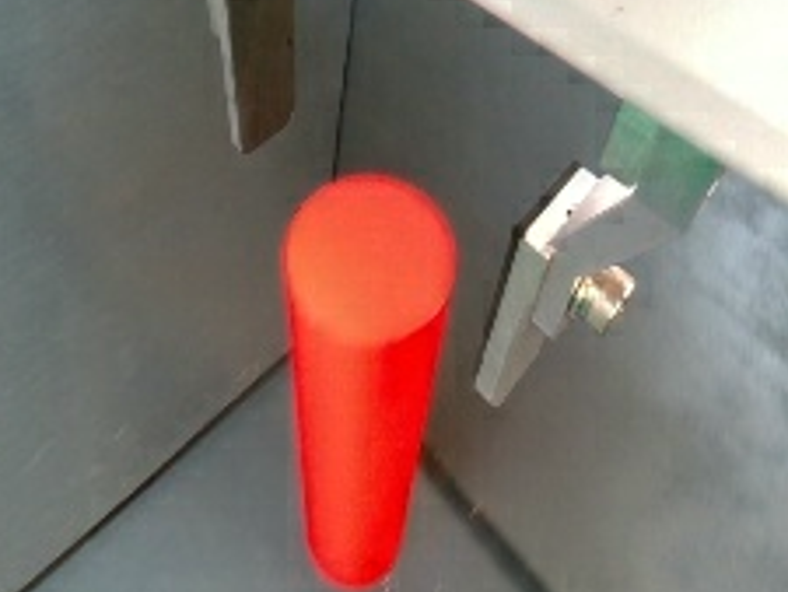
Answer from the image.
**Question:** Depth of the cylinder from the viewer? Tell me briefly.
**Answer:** Approximately 16cm.

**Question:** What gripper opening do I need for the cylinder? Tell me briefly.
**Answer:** It measures about 4cm.

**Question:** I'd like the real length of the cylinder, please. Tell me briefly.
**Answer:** Maybe 15cm.

